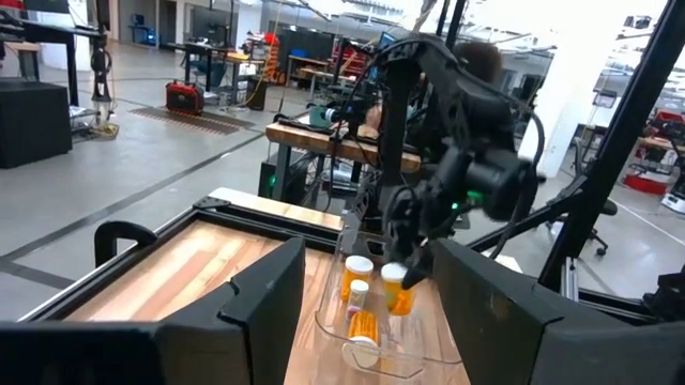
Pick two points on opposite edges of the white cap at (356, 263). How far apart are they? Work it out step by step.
Actual span ≈ 4.3 cm
Edge pixels: (346, 261), (372, 268)
Span in pixels = √((372 − 346)² + (268 − 261)²) = 27 px
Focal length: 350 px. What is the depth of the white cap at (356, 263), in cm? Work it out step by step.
Distance from the camera = focal length × actual span / span in pixels = 350 × 4.3 / 27 = 55.7 cm
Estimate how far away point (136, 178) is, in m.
2.989
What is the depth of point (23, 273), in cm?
172.8
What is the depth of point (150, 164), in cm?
334.5
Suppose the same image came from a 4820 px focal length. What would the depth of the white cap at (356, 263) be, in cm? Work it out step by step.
Distance from the camera = focal length × actual span / span in pixels = 4820 × 4.3 / 27 = 767.6 cm
